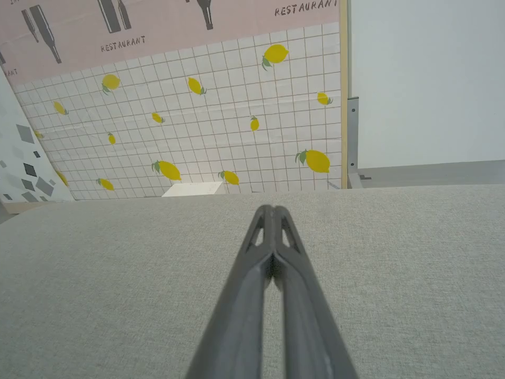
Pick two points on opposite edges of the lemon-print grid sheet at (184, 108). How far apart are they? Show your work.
Physical span ≈ 46.7 cm
Edges: (175, 50), (197, 181)
Apparent span = √((197 − 175)² + (181 − 50)²) = 133 px
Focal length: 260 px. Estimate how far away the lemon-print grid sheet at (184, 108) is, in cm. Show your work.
Depth = focal length × physical span ÷ apparent span = 260 × 46.7 ÷ 133 = 91.3 cm
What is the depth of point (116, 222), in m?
0.425
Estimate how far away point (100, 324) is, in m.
0.247
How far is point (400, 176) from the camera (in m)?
1.035
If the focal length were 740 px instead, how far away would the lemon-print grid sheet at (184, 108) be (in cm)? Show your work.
Depth = focal length × physical span ÷ apparent span = 740 × 46.7 ÷ 133 = 259.8 cm
